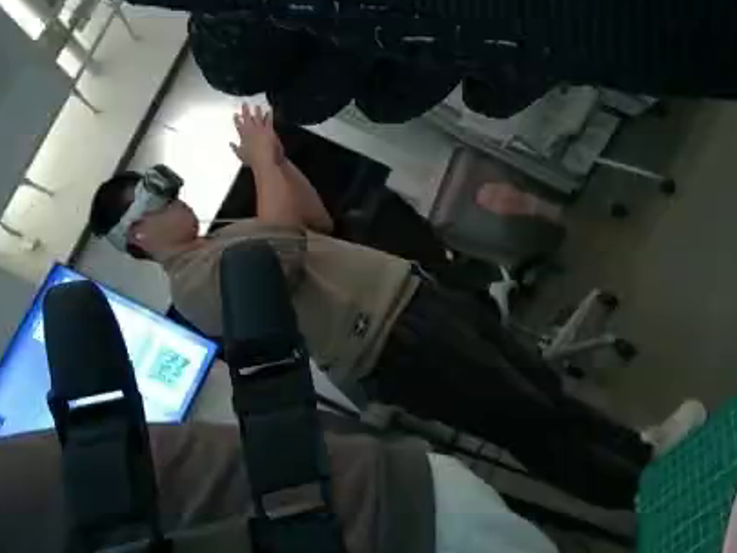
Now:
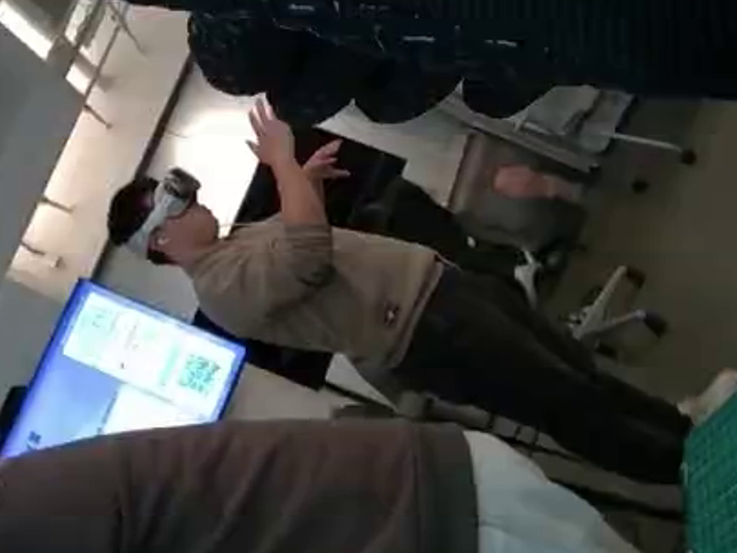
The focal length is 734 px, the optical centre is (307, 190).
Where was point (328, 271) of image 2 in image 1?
[301, 277]
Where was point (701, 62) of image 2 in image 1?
on the gripper
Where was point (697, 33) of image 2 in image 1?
on the gripper
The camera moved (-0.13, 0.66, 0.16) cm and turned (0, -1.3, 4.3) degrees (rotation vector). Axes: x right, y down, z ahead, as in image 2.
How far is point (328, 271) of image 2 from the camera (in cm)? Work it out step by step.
Same point in image 1: (301, 277)
Lens distortion: small
Without the rotation = (301, 277) rotated by (0, 1.3, -4.3) degrees = (324, 277)
Disparity in y = 277 − 271 = 6 px, too small to triangulate
Estimated depth ≈ 137.0 cm
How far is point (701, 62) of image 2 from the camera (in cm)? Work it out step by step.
Same point in image 1: it moves with the camera, so can't triangulate
Estimated depth ≈ 7.0 cm
